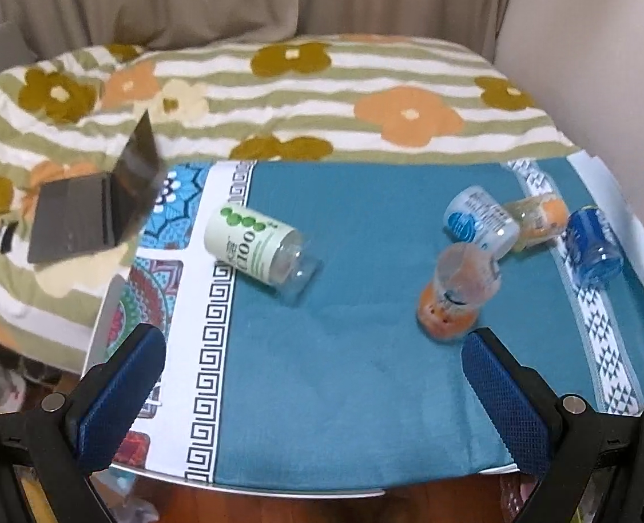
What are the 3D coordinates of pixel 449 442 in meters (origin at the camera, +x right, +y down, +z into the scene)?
(0.113, 0.164, 0.273)

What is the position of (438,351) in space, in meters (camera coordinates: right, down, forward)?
(0.114, 0.090, 0.325)

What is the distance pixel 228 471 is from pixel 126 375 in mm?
232

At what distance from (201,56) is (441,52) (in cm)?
87.4

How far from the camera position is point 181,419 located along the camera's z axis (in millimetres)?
285

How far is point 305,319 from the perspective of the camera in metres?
0.347

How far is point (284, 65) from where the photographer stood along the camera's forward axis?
0.973m

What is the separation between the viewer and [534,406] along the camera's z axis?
7.1 centimetres

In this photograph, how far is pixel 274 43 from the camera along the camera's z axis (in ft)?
3.533

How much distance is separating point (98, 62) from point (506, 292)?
151.5 cm

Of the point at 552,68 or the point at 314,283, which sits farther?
the point at 552,68

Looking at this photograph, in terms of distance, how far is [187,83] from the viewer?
95.4cm

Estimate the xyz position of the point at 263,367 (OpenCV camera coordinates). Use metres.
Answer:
(-0.054, 0.100, 0.319)

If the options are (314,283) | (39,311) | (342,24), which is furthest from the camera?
(342,24)

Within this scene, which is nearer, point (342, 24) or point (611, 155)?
point (611, 155)

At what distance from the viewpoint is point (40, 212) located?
0.623m

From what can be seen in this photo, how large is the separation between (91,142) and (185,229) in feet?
2.268

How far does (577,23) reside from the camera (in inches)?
28.01

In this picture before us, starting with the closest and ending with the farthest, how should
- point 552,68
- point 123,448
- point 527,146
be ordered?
point 123,448, point 527,146, point 552,68

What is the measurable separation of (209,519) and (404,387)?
874 millimetres

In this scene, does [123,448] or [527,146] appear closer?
[123,448]

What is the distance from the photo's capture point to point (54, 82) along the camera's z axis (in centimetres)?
83.1

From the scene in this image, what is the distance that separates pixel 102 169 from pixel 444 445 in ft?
3.081
